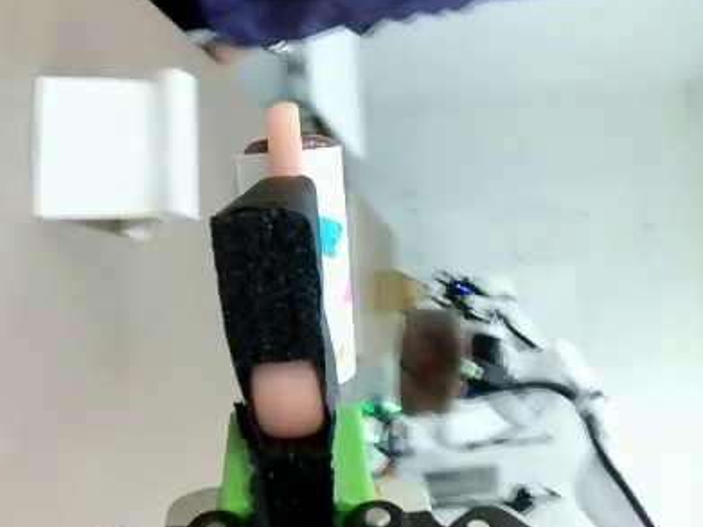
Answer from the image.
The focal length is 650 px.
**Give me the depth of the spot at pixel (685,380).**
About 3642 mm

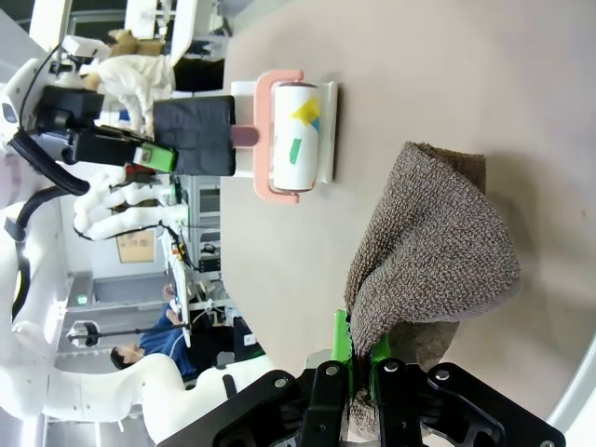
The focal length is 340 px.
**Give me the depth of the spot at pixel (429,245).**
About 117 mm

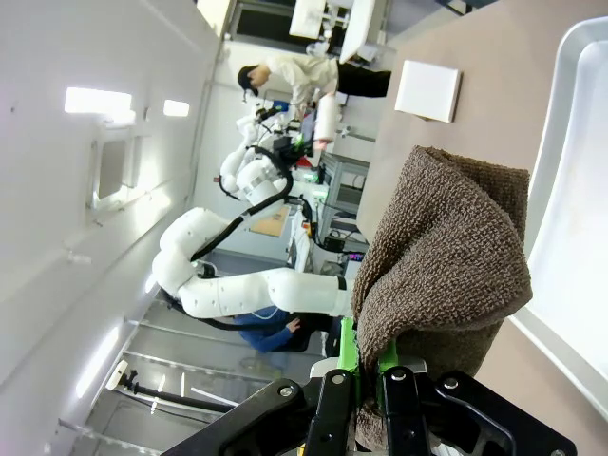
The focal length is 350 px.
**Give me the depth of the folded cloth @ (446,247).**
About 114 mm

